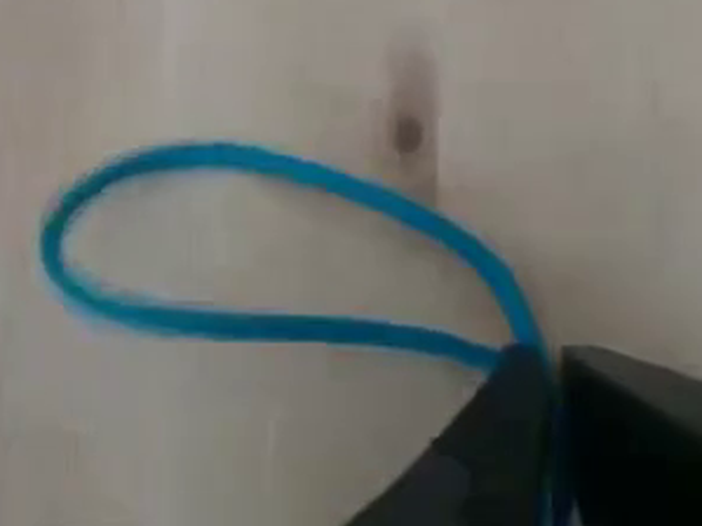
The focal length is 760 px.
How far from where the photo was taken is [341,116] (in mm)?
84

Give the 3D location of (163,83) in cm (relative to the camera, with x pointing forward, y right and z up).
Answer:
(8.8, -2.0, 2.0)

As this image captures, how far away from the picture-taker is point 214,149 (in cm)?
8.7

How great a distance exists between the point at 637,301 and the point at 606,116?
0.79 inches

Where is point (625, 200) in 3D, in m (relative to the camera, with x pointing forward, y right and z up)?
(0.077, 0.029, 0.007)

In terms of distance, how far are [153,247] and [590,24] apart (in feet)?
0.18

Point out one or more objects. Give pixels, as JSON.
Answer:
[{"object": "thin blue rubber band", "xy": [266, 264]}]

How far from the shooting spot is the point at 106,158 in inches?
3.54

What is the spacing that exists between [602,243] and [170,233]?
4.7 centimetres

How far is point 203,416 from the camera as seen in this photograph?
0.09 m

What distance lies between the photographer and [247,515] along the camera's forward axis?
0.295 feet

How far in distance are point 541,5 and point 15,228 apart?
0.207 feet

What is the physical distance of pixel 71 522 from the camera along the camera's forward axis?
0.300 feet

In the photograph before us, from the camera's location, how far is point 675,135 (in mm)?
76

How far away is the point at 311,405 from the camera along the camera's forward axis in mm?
86
